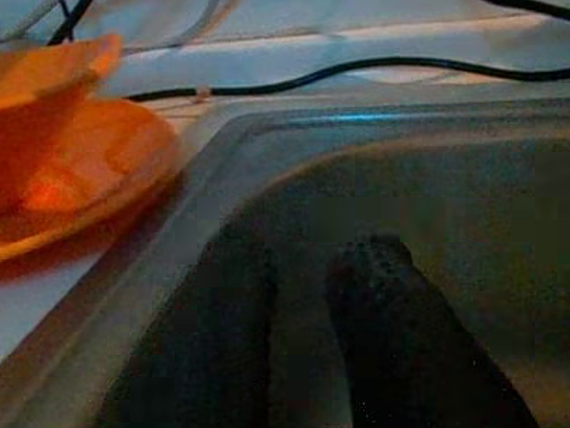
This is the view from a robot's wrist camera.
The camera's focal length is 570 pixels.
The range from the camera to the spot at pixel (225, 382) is 6.4 centimeters.
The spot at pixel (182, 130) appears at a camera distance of 34.3 centimeters.
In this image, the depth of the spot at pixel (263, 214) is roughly 25.8 centimeters.
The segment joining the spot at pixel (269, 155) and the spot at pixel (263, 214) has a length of 4.6 centimeters.
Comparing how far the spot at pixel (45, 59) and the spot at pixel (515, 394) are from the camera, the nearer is the spot at pixel (515, 394).
